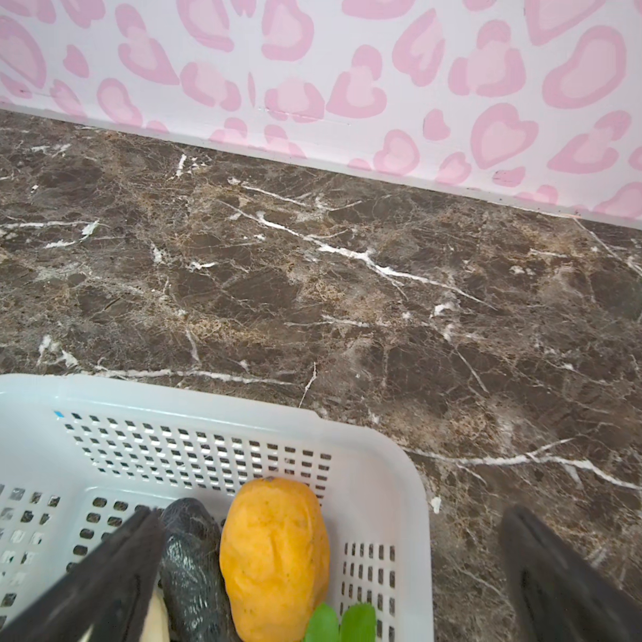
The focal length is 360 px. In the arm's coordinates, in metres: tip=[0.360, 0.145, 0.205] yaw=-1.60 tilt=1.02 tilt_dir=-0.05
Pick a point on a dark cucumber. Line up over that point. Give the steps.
Dark cucumber: pixel (190, 569)
Where the gripper would land: (314, 545)
Gap right in the image ~ -0.073 m
Gap up in the image ~ -0.010 m
Image right, in the arm's axes = (cos(yaw), sin(yaw)) = (cos(-1.60), sin(-1.60)) = (-0.029, -1.000)
Image up, in the arm's axes = (-sin(yaw), cos(yaw)) = (1.000, -0.029)
Move = gap right * image right + gap up * image up = -0.073 * (-0.029, -1.000) + (-0.010) * (1.000, -0.029) = (-0.008, 0.073) m
Goal = tip + move = (0.360, 0.145) + (-0.008, 0.073) = (0.352, 0.218) m
Length of the move = sqrt((-0.008)**2 + 0.073**2) = 0.073 m
Lined up before the move (within 0.02 m)? 0.073 >= 0.02, so no
